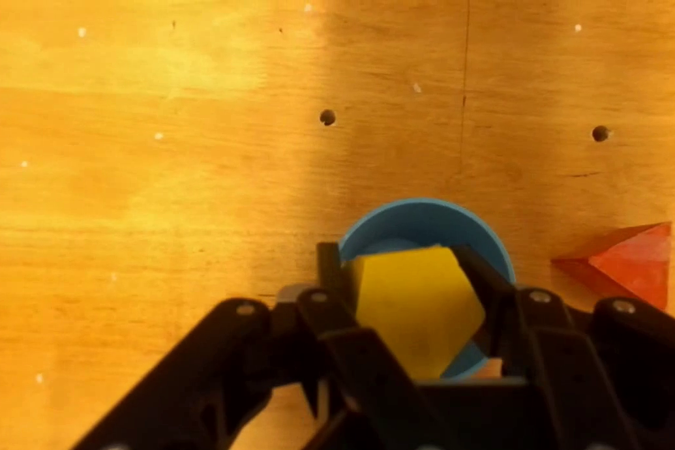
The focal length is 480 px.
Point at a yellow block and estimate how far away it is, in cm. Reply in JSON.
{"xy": [420, 305], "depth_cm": 13.9}
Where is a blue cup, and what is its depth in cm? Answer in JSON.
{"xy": [411, 224], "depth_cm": 21.2}
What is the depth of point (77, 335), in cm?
27.9
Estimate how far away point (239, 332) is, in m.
0.108
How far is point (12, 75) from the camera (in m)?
0.299
